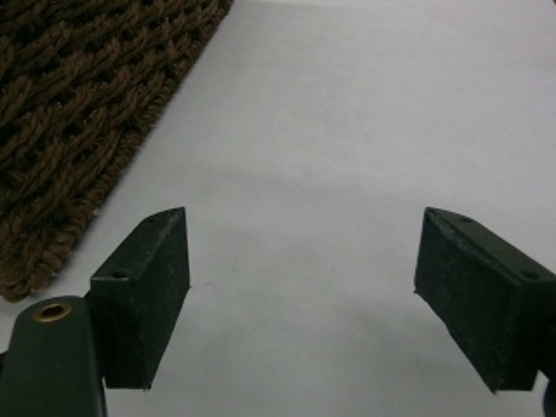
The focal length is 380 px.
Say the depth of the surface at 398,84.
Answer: 22.5 cm
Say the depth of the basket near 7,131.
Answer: 11.2 cm
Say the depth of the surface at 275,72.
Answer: 23.6 cm
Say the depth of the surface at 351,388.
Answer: 11.6 cm
